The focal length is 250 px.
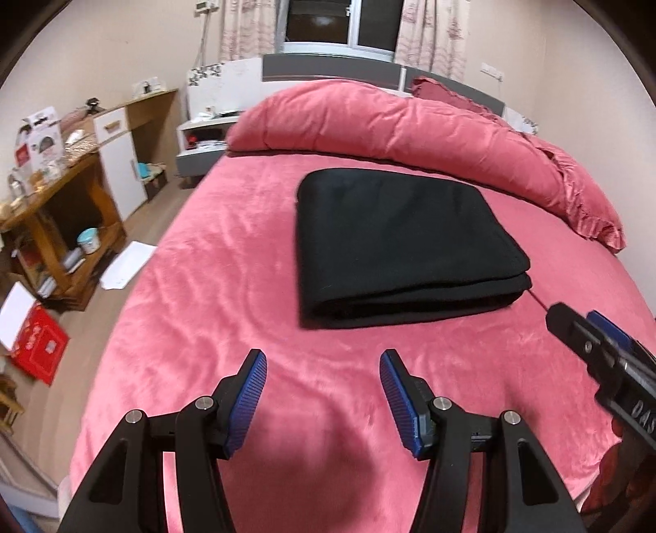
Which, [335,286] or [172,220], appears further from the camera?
[172,220]

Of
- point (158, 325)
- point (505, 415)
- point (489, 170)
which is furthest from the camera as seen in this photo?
point (489, 170)

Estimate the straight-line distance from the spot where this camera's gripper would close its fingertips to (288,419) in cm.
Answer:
10.7

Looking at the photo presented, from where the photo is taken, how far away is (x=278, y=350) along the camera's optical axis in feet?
0.78

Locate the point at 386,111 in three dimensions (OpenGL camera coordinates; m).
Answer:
(0.165, 0.449, -0.525)

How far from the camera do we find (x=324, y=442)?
0.18m

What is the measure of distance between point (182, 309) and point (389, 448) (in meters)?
0.26

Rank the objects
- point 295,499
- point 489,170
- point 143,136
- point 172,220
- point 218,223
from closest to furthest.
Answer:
point 295,499, point 218,223, point 489,170, point 172,220, point 143,136

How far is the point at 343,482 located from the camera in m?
0.16

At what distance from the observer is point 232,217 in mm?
391

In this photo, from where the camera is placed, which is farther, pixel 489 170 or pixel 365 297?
pixel 489 170

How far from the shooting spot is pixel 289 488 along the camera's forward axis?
15.2 cm

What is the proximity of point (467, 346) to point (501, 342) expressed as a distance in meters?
0.06

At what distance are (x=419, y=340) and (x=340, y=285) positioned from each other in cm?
11.2

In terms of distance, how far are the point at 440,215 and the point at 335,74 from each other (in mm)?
1617

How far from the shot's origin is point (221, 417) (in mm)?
69

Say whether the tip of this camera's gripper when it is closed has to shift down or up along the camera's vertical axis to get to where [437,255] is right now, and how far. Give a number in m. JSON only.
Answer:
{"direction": "up", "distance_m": 0.067}

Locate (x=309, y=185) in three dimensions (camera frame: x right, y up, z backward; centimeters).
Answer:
(-1.9, 13.5, -32.3)

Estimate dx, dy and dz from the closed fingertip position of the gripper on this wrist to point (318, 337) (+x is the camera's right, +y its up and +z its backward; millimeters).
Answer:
(-4, -18, -119)

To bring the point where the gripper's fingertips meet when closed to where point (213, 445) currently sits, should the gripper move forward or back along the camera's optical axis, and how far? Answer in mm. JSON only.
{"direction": "back", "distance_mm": 71}

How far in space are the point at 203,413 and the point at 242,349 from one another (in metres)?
0.17

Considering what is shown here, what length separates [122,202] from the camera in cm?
100.2

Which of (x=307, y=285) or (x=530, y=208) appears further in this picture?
(x=530, y=208)

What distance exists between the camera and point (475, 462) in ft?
0.58

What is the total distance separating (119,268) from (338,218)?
1.20 meters

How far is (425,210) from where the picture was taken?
11.71 inches

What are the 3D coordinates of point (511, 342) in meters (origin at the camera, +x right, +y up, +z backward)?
(0.239, -0.073, -0.249)
